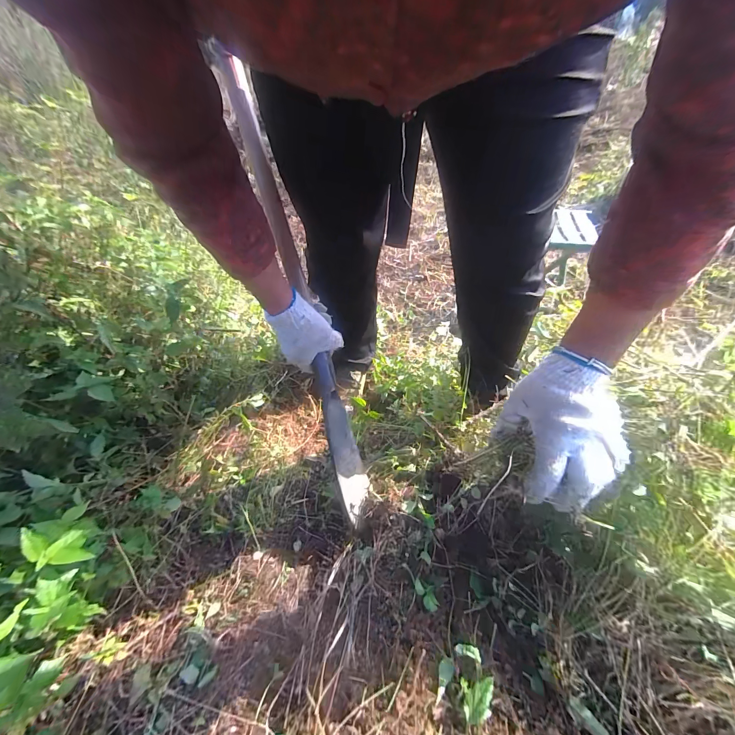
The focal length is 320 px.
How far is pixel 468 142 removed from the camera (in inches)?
15.18

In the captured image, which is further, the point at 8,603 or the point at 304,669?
the point at 304,669

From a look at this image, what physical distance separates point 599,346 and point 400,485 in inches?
12.66

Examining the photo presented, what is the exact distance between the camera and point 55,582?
296 mm

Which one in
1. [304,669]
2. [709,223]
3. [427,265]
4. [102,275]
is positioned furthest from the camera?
[427,265]

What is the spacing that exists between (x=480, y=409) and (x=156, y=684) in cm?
56.8

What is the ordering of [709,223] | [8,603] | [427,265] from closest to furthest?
1. [709,223]
2. [8,603]
3. [427,265]

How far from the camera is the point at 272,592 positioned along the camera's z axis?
16.82 inches

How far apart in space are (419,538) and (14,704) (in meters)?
0.415

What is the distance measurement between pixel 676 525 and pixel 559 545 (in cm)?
11.5

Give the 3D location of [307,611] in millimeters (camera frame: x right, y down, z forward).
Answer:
(-76, 313, 408)

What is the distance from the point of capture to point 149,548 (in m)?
0.429

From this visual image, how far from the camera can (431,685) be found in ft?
1.081

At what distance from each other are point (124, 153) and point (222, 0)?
179 mm

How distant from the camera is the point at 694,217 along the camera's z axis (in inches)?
9.28

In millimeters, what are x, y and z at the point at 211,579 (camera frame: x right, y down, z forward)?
(-217, 293, 441)

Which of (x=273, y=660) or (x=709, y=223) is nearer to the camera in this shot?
(x=709, y=223)

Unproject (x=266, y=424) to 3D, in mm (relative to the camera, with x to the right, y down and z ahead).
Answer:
(-215, 121, 675)

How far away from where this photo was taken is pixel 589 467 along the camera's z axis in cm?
30.6

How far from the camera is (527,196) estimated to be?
369 mm

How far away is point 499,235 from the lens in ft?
1.317

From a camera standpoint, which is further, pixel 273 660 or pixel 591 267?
pixel 273 660

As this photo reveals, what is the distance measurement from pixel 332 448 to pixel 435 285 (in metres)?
0.936
